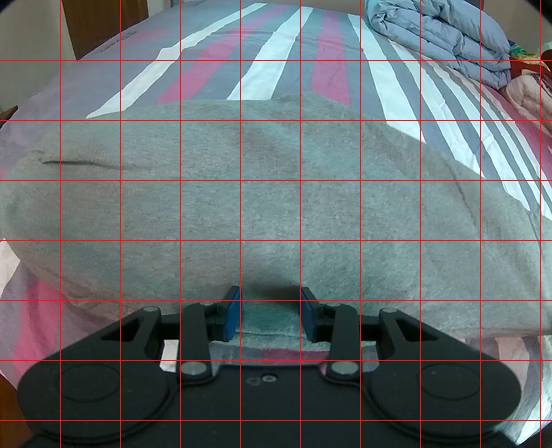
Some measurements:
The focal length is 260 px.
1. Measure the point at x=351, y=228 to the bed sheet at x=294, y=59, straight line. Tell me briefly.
Approximately 37.1 cm.
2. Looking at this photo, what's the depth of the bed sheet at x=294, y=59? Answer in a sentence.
I'd estimate 38.2 cm.
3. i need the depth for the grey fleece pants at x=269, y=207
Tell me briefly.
Approximately 18.8 cm.
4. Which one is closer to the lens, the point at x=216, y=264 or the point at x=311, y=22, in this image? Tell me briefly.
Should be the point at x=216, y=264.
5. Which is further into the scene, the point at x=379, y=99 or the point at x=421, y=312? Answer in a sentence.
I'd go with the point at x=379, y=99.
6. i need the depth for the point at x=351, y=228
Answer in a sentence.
Its depth is about 18.4 cm.
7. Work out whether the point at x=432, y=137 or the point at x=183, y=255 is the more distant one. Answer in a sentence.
The point at x=432, y=137 is further away.
